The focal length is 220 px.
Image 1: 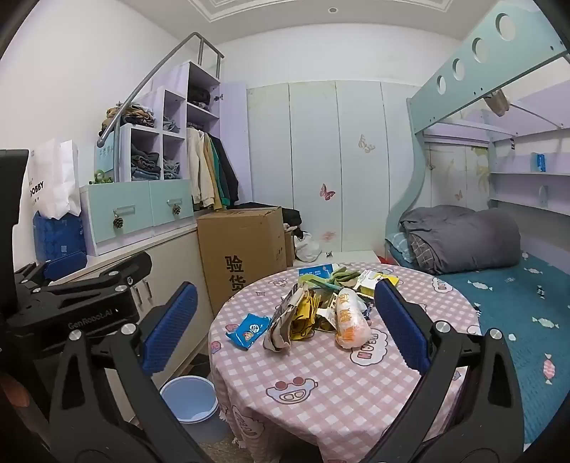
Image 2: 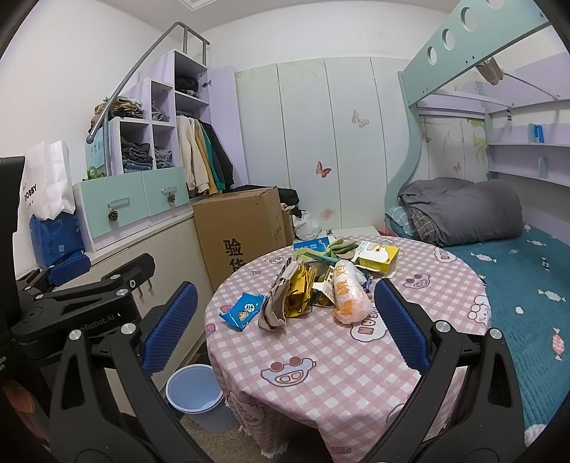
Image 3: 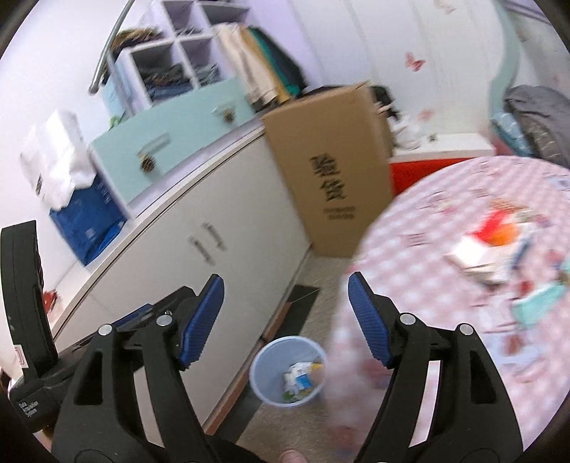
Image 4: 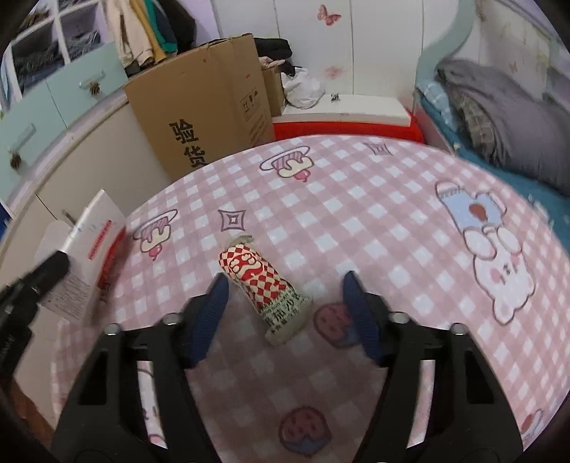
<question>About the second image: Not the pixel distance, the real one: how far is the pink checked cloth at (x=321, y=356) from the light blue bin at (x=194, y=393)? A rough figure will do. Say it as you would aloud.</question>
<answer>eight hundred thirty-five millimetres</answer>
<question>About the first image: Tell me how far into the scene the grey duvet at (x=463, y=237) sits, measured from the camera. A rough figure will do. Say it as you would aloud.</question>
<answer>nine hundred forty-five millimetres</answer>
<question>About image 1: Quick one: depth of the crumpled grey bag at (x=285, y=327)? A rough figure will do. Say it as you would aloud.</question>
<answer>two hundred ninety-six millimetres</answer>
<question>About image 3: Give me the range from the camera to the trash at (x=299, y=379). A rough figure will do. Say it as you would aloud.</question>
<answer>six hundred thirty-eight millimetres</answer>
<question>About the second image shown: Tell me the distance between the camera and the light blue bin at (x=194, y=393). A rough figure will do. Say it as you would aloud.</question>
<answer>six hundred fifty-eight millimetres</answer>
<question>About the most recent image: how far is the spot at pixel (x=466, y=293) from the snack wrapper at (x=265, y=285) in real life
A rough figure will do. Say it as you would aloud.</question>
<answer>one hundred twenty-nine millimetres</answer>
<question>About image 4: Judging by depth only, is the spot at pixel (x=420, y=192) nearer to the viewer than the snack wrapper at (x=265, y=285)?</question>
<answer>no</answer>
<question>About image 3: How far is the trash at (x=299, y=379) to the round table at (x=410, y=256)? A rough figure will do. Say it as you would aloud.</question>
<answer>six hundred ninety-eight millimetres</answer>
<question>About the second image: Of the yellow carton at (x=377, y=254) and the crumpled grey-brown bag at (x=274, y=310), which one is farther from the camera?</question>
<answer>the yellow carton</answer>
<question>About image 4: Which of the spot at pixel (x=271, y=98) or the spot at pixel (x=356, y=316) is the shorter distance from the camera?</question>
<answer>the spot at pixel (x=356, y=316)</answer>
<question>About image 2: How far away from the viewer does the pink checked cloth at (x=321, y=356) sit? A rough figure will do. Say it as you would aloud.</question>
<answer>two hundred forty millimetres</answer>
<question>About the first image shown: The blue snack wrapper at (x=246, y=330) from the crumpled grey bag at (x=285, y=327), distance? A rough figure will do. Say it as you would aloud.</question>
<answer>one hundred millimetres</answer>
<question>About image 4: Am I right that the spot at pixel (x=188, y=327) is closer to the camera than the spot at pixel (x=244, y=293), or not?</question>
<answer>yes</answer>
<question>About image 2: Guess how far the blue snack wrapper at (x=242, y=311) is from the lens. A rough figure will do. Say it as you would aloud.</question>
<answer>three hundred fifty millimetres</answer>
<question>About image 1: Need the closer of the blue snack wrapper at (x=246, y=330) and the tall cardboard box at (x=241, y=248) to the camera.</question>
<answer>the blue snack wrapper</answer>
